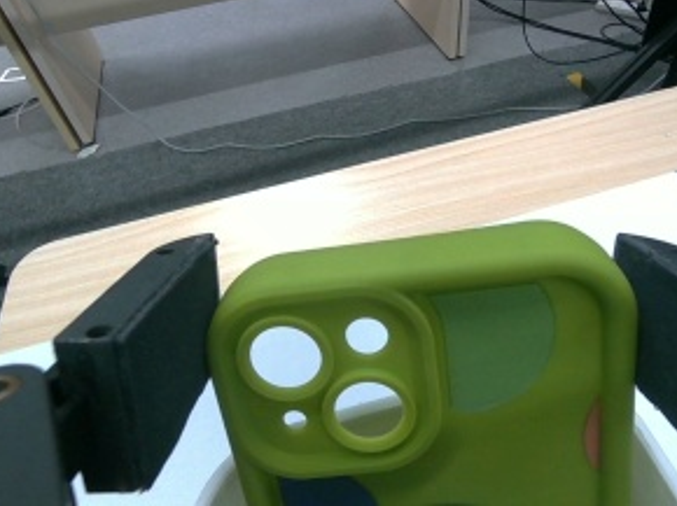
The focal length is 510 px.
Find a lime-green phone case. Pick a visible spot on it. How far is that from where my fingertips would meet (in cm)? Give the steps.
Where the fingertips would meet: at (413, 259), depth: about 11.4 cm
Lime-green phone case: at (468, 325), depth: about 8.3 cm
Forward = object depth - fingertip depth = 8.3 - 11.4 = -3.1 cm
Right of the fingertips: about 0.6 cm
Down from the fingertips: about 0.9 cm
Total distance = sqrt(forward^2 + right^2 + down^2) = sqrt((-3.1)^2 + 0.6^2 + 0.9^2) = 3.3 cm
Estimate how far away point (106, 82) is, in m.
1.745
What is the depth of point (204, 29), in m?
1.961
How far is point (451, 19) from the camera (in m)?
1.586
